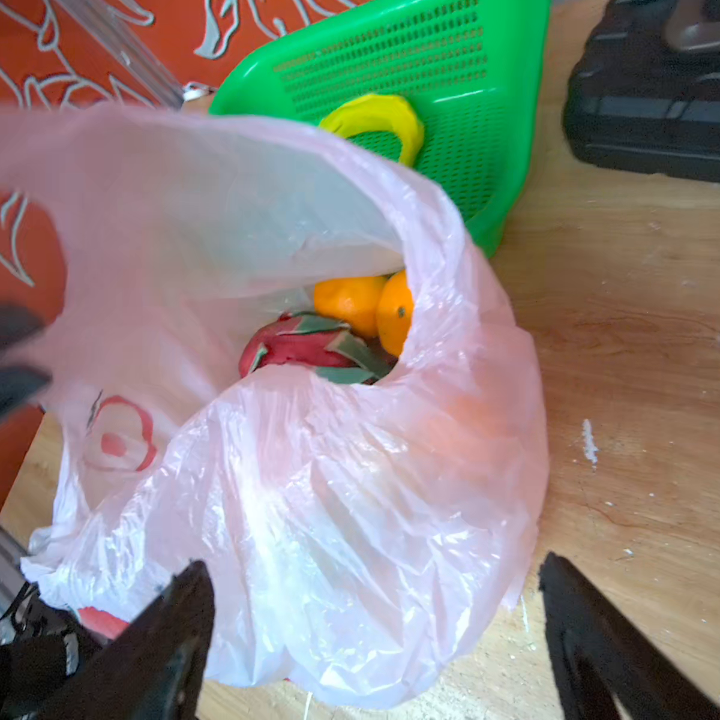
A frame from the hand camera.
If the gripper and the dragon fruit near (x=298, y=349) were listed in the camera's left-to-right order, would the dragon fruit near (x=298, y=349) come last?
Answer:
no
Quick one, camera's view: which side of the dragon fruit near (x=298, y=349) is closer to the gripper, left or right?
Answer:
right
